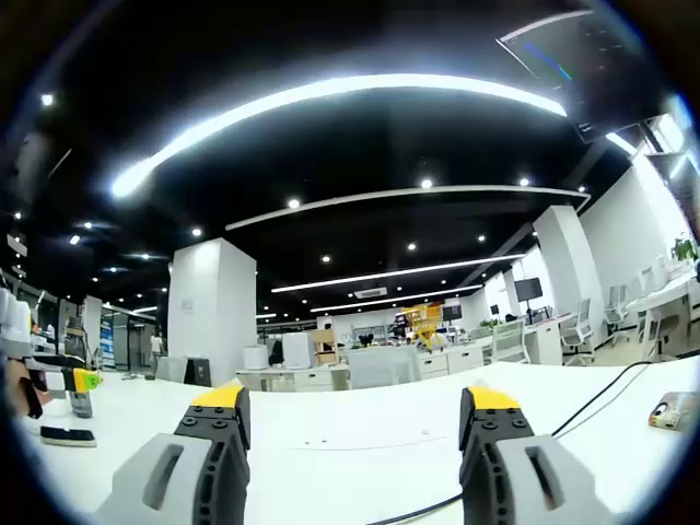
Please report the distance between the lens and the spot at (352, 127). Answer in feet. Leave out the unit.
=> 6.7
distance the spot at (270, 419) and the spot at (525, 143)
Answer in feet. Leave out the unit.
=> 11.9
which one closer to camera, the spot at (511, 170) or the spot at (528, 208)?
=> spot at (511, 170)
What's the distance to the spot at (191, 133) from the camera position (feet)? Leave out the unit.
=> 4.1
